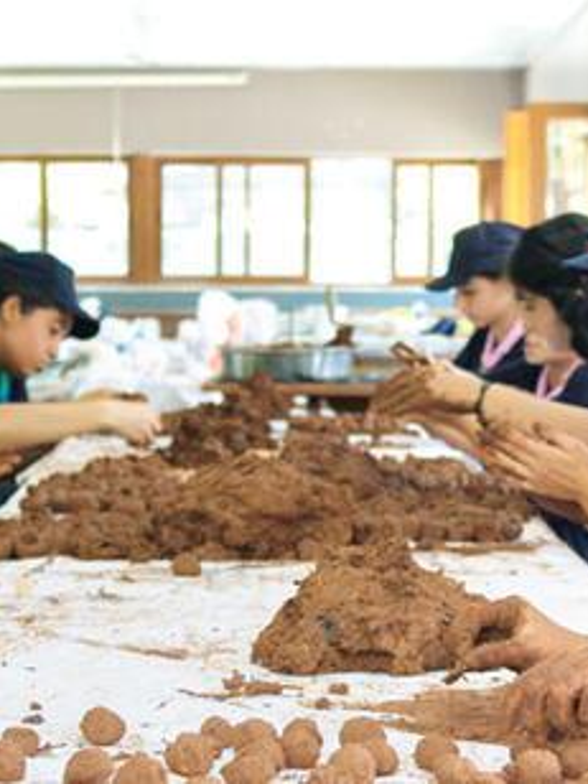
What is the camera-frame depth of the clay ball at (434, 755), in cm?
154.3
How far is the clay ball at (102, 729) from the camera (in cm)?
163.8
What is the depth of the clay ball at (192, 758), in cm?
152.7
